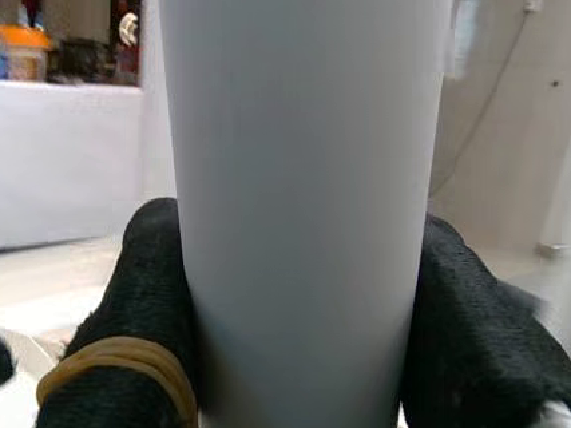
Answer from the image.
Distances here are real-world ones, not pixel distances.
Prompt: Determine the distance from point <357, 60> to point <417, 178>.
Response: 1.6 centimeters.

Prompt: Depth estimate for the leg at <301, 169>, please.
Response: 5.8 centimeters.

Prompt: Measure point <285, 246> to the leg at <301, 169>, straight line.
Response: 0.9 centimeters.

Prompt: How far from the camera would you say point <209, 224> is?
Response: 6.3 centimeters.

